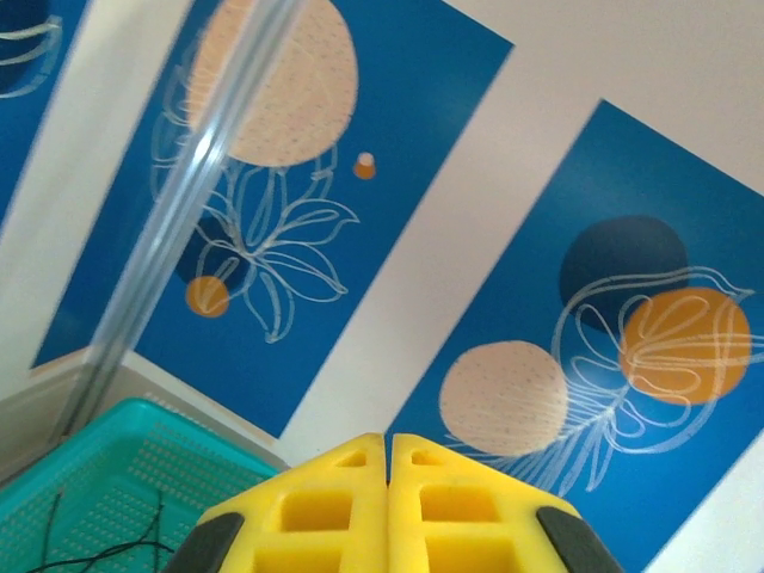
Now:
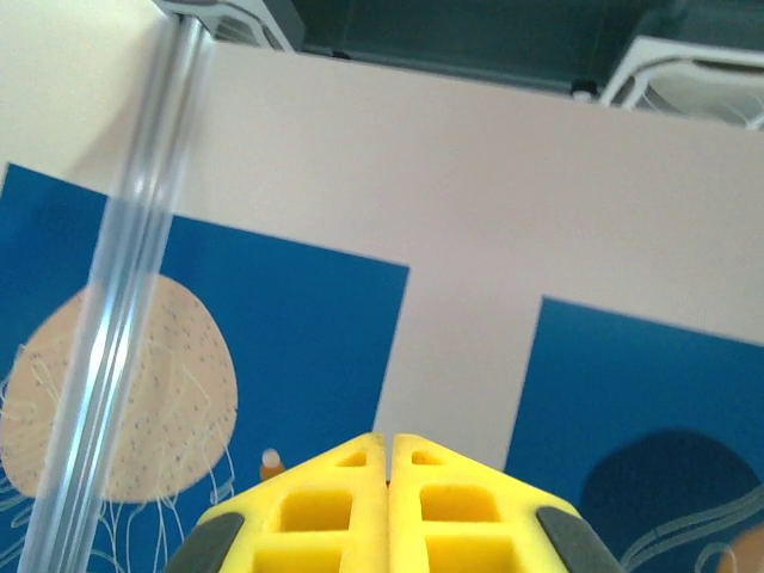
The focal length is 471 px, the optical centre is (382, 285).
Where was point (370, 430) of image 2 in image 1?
[445, 159]
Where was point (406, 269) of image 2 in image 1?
[510, 45]
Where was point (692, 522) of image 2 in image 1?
[635, 279]
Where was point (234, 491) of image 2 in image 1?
[331, 176]
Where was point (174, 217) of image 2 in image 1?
out of view
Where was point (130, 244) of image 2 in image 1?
out of view
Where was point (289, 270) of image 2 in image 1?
[422, 19]
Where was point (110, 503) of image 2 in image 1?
[233, 160]
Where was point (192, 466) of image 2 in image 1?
[304, 149]
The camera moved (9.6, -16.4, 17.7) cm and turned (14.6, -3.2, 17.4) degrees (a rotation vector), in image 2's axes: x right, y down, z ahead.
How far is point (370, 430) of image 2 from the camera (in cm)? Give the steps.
In image 1: (445, 159)
Lens distortion: small
Corrected for the turn = (445, 159) rotated by (-14.6, 3.2, -17.4) degrees = (447, 263)
Shift in y = 263 − 430 = -167 px
Pixels from centre = 263 − 285 = -22 px
Depth = (focal length × move down − pixels from centre × move ahead) / shift = (471 × (-16.4) − (-22) × 17.7) / (-167) = (-7724.4 − (-389.4)) / (-167) = -7335 / (-167) = 43.9 cm
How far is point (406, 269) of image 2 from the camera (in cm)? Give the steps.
In image 1: (510, 45)
Lens distortion: small
Corrected for the turn = (510, 45) rotated by (-14.6, 3.2, -17.4) degrees = (470, 150)
Shift in y = 150 − 269 = -119 px
Pixels from centre = 150 − 285 = -135 px
Depth = (focal length × move down − pixels from centre × move ahead) / shift = (471 × (-16.4) − (-135) × 17.7) / (-119) = (-7724.4 − (-2389.5)) / (-119) = -5334.9 / (-119) = 44.8 cm
